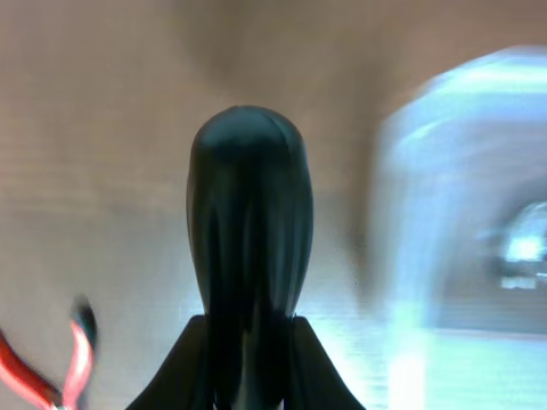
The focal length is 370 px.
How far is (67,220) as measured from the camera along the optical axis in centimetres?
26.7

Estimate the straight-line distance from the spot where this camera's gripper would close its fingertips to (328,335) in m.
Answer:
0.21

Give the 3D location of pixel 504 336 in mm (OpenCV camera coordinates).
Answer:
(176, 101, 291)

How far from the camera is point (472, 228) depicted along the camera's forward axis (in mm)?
278

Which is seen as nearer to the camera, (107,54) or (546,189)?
(107,54)

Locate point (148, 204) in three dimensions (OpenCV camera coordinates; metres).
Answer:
(-0.092, 0.000, 0.268)

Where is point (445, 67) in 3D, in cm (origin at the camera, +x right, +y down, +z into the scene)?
(12.0, -9.6, 26.4)

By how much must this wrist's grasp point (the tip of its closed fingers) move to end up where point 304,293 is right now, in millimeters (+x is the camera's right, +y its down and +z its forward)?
(29, 33, 185)

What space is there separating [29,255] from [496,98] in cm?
36.0

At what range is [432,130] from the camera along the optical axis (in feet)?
0.88

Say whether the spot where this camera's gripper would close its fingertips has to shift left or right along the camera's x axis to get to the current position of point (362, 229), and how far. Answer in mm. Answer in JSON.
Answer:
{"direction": "right", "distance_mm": 71}

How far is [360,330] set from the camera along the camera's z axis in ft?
0.94

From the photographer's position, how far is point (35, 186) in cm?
26.4

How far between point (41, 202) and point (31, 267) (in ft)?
0.17

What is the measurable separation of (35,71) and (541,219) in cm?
38.2

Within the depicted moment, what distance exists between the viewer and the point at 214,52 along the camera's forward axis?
0.26 metres

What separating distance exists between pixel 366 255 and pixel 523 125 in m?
0.14

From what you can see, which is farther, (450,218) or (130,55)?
(450,218)

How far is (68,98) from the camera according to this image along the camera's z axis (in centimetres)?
25.7

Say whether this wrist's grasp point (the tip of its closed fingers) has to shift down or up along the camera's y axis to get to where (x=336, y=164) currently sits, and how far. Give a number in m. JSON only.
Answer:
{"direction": "up", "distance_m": 0.063}

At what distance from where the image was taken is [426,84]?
0.27m

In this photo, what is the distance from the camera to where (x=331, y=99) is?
0.866ft

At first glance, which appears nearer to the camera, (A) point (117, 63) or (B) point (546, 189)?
(A) point (117, 63)

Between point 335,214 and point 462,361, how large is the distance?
0.15m

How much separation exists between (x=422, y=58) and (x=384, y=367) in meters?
0.23
